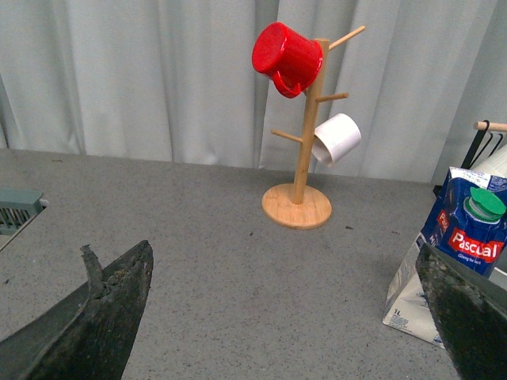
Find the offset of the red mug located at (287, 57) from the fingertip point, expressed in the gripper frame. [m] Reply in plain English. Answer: Move 0.034m right, 0.019m up and 0.353m forward.
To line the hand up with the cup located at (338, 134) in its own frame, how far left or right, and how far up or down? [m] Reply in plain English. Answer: Move the gripper 0.129m right and 0.104m down.
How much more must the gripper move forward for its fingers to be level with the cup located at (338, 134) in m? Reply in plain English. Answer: The cup located at (338, 134): 0.412m.
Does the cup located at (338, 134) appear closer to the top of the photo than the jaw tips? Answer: Yes.
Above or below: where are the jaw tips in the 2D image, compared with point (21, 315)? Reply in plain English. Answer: In the 2D image, the jaw tips are above point (21, 315).
